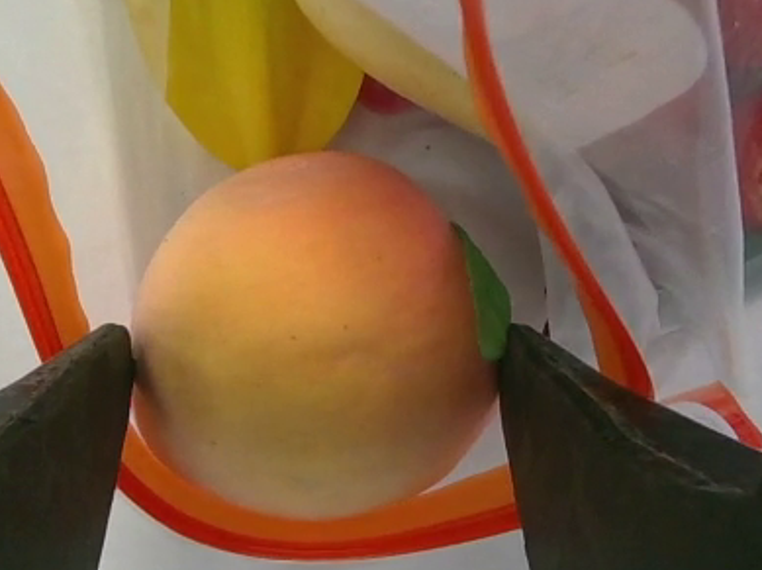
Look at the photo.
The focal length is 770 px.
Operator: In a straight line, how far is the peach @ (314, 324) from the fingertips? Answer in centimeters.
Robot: 2.4
